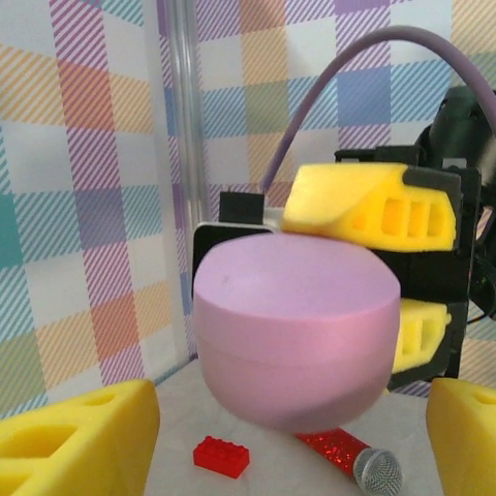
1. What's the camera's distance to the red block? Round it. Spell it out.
nineteen inches
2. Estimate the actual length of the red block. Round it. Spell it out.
three inches
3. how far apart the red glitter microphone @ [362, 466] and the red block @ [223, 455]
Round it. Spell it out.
seven inches
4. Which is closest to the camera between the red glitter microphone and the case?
the case
